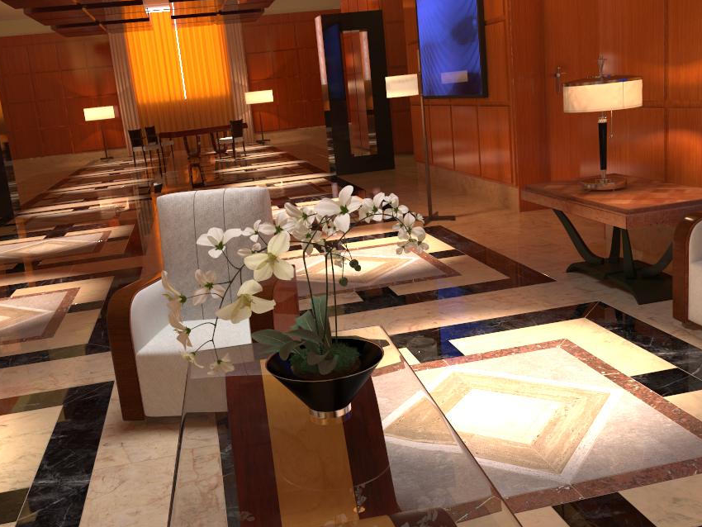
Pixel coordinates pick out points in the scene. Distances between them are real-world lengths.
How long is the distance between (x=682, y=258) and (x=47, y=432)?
315cm

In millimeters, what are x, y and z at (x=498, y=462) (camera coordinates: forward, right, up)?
(2694, 536, -722)

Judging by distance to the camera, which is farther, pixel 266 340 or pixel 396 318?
pixel 396 318

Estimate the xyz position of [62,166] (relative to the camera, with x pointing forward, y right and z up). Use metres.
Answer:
(20.20, -8.07, 2.71)

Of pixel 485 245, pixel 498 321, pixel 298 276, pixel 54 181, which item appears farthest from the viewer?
pixel 54 181

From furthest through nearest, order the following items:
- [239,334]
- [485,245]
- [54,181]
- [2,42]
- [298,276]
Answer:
[2,42]
[54,181]
[485,245]
[298,276]
[239,334]

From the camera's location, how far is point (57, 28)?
52.8 ft

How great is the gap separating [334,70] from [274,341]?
984cm

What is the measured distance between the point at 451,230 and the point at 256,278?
4.98m

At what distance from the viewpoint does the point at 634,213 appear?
391 centimetres

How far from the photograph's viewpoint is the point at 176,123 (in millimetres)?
22050

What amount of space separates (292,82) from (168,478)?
20.9 m

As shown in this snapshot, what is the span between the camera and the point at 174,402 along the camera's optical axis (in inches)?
125

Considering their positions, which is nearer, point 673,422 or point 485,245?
point 673,422

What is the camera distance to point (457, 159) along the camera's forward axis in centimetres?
863

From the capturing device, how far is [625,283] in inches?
171

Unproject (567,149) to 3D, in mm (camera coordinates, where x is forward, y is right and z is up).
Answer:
(6857, 2021, 1061)

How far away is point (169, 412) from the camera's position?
3194mm

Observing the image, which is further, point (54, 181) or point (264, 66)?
point (264, 66)

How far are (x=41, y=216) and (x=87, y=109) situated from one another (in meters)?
11.1

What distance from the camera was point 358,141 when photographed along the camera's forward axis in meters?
16.4

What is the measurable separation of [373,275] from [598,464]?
2974mm

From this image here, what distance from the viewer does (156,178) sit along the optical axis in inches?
558
